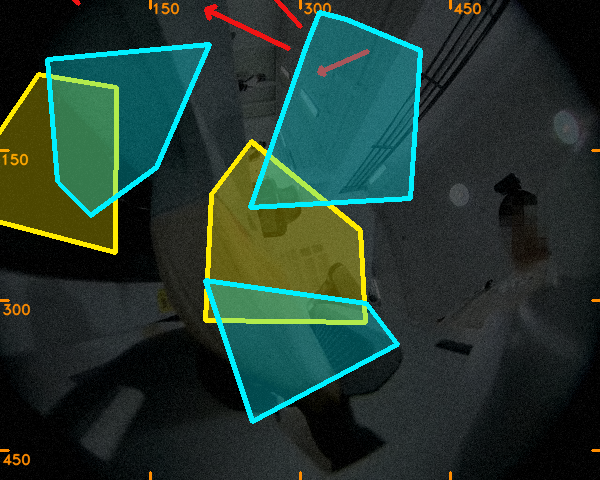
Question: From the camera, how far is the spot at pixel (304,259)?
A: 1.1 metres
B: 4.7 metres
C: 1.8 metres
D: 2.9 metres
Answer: D

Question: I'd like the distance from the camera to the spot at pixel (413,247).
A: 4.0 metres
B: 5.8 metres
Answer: A

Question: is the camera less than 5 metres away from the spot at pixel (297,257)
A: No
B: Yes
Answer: B

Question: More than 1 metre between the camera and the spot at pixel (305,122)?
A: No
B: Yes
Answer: B

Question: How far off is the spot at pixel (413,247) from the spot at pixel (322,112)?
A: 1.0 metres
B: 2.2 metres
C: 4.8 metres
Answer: C

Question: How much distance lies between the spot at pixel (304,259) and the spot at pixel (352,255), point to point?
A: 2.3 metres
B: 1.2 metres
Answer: B

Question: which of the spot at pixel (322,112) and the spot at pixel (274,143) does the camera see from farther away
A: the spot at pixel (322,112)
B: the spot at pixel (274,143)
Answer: B

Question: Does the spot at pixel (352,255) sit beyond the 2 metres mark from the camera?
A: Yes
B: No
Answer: A

